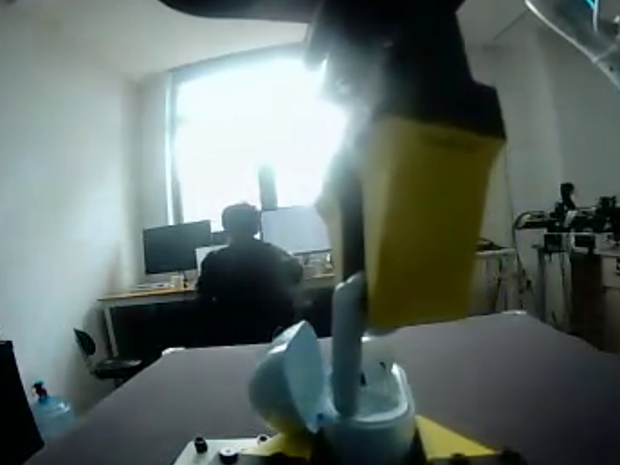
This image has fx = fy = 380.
> From where this photo was taken, how far away is the spot at (350, 213)? Tell me briefly.
About 0.09 metres.
> Does the spot at (501, 379) lie beyond 0.3 metres of the camera?
Yes
> Any idea how far the spot at (155, 182) is from the spot at (296, 96)? Tell me briefly.
It's about 1.27 metres.
> Where along the depth axis is the spot at (534, 292), counting from the camera? Tell me briefly.
Maybe 2.33 metres.
> I want to know how far the spot at (296, 96) is from the camera. Tell me briefly.
2.73 metres.
> I'm wondering how far the spot at (350, 213) is from the spot at (193, 139). Tell me briefly.
approx 3.00 metres
